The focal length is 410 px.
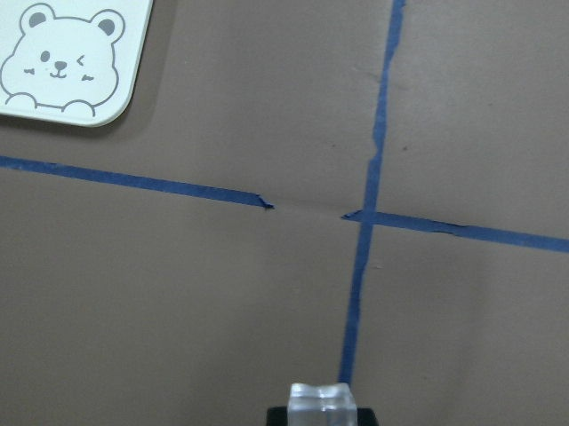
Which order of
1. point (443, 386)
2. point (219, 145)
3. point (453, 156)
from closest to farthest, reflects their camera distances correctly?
point (443, 386)
point (453, 156)
point (219, 145)

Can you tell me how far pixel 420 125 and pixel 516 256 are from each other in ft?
0.395

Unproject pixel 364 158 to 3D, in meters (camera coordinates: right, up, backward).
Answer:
(0.061, 0.042, -0.322)

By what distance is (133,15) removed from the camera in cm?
35.8

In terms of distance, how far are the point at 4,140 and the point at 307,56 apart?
27.2 centimetres

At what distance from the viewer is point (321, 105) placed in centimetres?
33.1

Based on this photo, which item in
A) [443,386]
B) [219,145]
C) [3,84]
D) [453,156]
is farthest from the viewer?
[3,84]

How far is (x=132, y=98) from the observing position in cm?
34.9

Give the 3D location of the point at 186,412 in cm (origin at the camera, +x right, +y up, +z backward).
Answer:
(-7.5, -15.2, -31.0)

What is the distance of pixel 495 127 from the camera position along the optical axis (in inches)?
12.37

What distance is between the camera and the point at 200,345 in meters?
0.316

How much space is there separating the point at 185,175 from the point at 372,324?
187 mm

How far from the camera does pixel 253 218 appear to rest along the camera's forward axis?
1.065ft

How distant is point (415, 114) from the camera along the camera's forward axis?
1.056 ft

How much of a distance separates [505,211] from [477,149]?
0.051m

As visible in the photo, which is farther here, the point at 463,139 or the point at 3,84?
the point at 3,84

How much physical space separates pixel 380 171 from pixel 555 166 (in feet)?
0.422

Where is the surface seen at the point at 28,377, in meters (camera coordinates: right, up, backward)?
(-0.205, -0.133, -0.327)

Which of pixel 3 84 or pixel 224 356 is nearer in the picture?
pixel 224 356

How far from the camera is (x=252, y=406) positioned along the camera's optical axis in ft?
1.002

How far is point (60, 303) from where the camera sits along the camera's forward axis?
1.090ft

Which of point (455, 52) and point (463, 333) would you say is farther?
point (455, 52)

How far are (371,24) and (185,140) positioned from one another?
0.180 m
